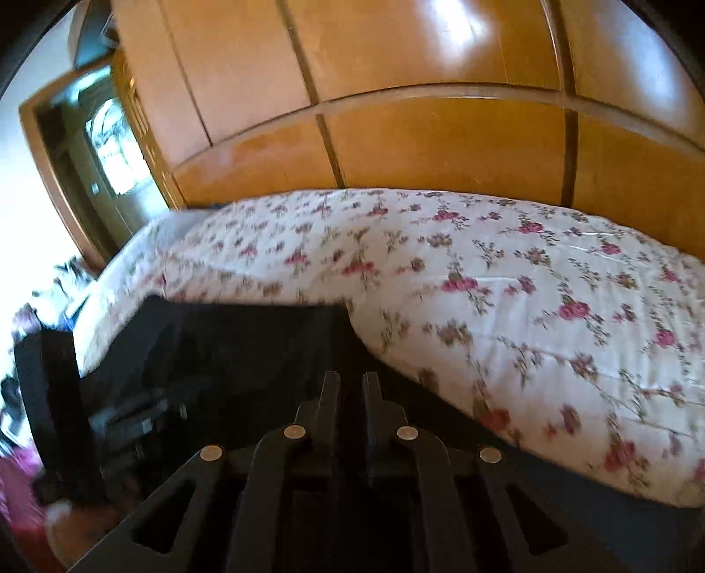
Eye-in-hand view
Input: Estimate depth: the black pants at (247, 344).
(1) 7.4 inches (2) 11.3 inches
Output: 1
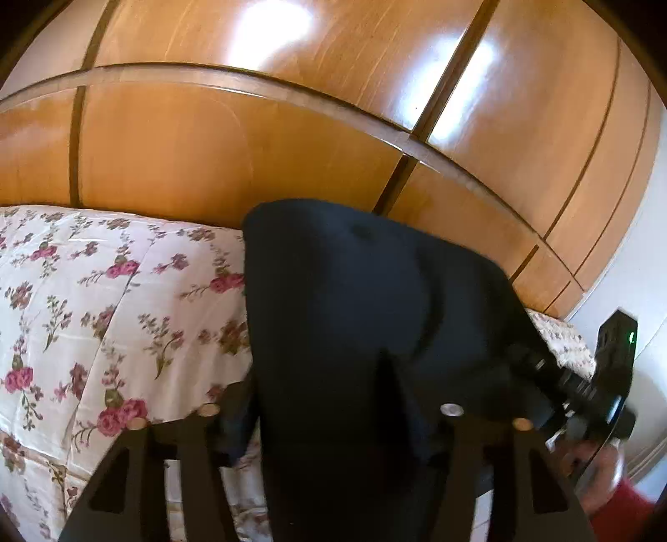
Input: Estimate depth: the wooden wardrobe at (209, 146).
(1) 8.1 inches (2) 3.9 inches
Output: 1
